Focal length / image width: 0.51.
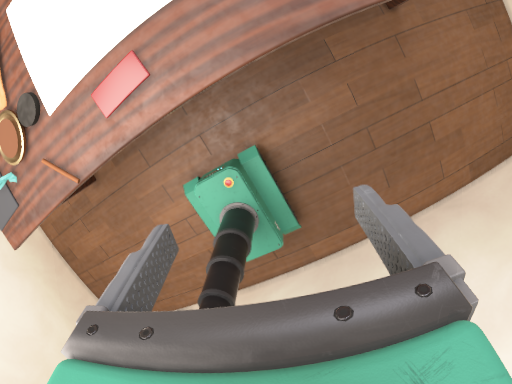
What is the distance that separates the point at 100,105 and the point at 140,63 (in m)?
0.167

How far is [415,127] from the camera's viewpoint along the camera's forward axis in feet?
4.147

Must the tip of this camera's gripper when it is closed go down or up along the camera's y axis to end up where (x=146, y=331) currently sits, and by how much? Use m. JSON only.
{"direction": "down", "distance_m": 0.020}

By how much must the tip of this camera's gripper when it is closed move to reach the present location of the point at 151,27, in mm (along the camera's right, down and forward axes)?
(-261, -423, 373)

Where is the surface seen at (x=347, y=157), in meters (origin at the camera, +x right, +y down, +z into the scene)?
(0.501, -0.189, 1.371)

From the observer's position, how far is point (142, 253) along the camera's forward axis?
0.124m

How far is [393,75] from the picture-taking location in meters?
1.170

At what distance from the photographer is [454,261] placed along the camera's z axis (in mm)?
67

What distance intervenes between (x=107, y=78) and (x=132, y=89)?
8.8 cm

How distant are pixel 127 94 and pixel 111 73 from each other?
79 millimetres

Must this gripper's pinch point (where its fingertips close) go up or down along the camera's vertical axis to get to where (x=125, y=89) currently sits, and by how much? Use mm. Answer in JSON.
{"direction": "up", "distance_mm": 280}

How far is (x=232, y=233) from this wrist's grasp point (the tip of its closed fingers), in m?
0.922

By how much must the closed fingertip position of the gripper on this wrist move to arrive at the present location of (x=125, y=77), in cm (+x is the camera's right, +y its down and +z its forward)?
(-33.6, -30.9, 41.8)

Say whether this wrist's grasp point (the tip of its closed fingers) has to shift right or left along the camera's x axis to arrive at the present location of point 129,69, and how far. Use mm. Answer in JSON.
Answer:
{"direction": "left", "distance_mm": 323}

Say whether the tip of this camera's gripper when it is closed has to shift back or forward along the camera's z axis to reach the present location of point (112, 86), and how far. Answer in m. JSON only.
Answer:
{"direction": "forward", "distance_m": 0.429}

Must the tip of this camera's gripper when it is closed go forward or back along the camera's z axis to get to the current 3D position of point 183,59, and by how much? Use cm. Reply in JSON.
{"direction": "forward", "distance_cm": 40.4}

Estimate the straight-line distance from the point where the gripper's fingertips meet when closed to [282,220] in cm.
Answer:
126.8

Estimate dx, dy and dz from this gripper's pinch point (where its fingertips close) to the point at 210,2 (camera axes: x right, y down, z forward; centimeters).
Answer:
(-10.9, -46.0, 34.5)

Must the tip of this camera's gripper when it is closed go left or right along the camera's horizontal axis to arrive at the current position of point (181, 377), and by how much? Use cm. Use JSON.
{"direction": "left", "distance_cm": 1.9}

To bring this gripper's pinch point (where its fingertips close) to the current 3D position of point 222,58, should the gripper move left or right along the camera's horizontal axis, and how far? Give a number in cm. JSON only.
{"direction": "left", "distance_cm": 8.0}
